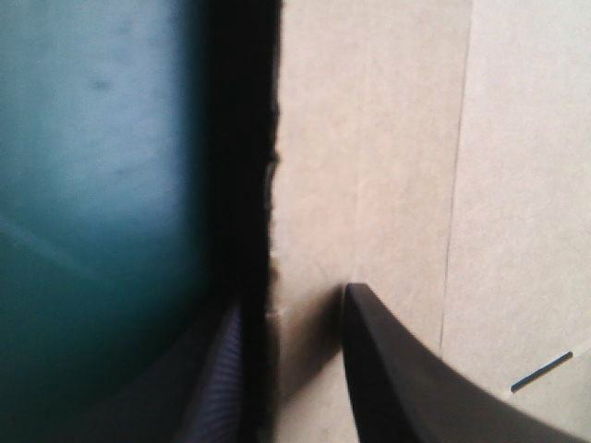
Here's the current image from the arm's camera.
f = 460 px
(1) the spot at <226, 379> or the spot at <394, 50> nearer to camera
Format: JSON
Solution: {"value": "spot at <226, 379>"}
(2) How far apart, point to point, are the spot at <173, 197> and the spot at <226, 379>, in centimetres? Format: JSON
Solution: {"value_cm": 4.5}
(3) Which is the more faraway one, the spot at <129, 96> or the spot at <509, 241>? Format: JSON
Solution: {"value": "spot at <509, 241>"}
(4) Which is farther from the spot the photo was taken from, the spot at <470, 277> or the spot at <54, 271>? Format: JSON
Solution: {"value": "spot at <470, 277>"}
(5) Depth of the spot at <173, 197> from the viewer, in centimetres? Format: JSON
Solution: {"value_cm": 11.0}
(6) how far the spot at <470, 277> from the spot at <54, 271>
(in centimetres) Format: JSON
Solution: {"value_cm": 15.4}
